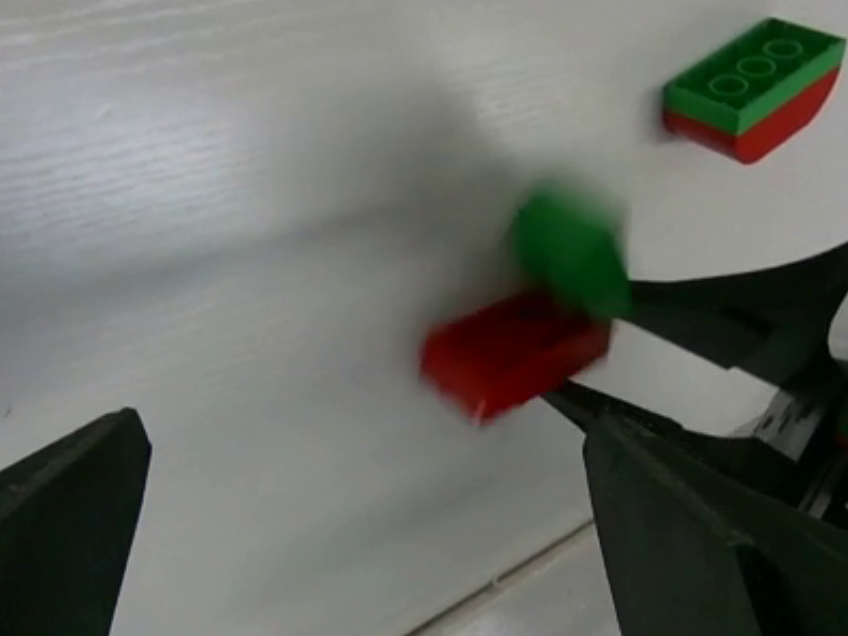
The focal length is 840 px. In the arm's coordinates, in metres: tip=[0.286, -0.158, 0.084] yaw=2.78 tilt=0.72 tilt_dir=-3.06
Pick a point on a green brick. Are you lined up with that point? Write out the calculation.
Green brick: at (774, 61)
Where the gripper would land, going straight down: (160, 256)
Gap right in the picture ~ 0.232 m
Gap up in the picture ~ 0.008 m
Picture right, in the arm's axes = (cos(yaw), sin(yaw)) = (cos(2.78), sin(2.78)) = (-0.935, 0.354)
Picture up, in the arm's axes = (-sin(yaw), cos(yaw)) = (-0.354, -0.935)
Move = gap right * picture right + gap up * picture up = 0.232 * (-0.935, 0.354) + 0.008 * (-0.354, -0.935) = (-0.220, 0.075) m
New position = tip + move = (0.286, -0.158) + (-0.220, 0.075) = (0.066, -0.083) m
Distance to move = sqrt((-0.220)**2 + 0.075**2) = 0.232 m
Lined up (within 0.02 m)? 0.232 >= 0.02, so no
